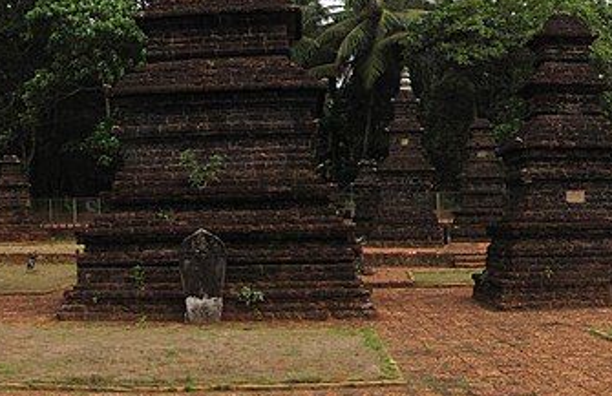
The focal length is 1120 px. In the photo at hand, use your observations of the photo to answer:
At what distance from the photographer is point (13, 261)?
2809cm

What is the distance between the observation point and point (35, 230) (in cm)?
3699

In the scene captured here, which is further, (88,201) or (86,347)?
(88,201)

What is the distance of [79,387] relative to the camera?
842cm

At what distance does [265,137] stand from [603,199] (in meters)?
4.90

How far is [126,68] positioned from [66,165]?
349 inches

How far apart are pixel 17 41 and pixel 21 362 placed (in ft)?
109

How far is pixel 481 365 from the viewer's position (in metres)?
9.40

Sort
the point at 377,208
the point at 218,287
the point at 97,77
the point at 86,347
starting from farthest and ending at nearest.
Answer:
the point at 97,77 → the point at 377,208 → the point at 218,287 → the point at 86,347

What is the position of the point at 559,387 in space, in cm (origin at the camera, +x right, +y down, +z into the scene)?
(185, 138, 813)

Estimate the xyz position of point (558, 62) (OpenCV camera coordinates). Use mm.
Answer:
(3701, -1981, 16139)

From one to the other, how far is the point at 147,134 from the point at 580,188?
6.02 m

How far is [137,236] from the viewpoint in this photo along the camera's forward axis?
1445 centimetres

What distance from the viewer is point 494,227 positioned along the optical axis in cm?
1625

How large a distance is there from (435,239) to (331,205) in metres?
16.7

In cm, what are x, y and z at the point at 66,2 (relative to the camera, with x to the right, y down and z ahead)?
(-765, -632, 3685)

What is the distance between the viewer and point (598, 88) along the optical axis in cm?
1605

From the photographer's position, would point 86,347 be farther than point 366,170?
No

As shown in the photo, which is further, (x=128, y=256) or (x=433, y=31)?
(x=433, y=31)

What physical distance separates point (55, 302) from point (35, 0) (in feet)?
79.7

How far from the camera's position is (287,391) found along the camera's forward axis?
26.9 feet

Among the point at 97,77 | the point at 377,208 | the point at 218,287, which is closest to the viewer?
the point at 218,287

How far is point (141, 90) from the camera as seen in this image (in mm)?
14972
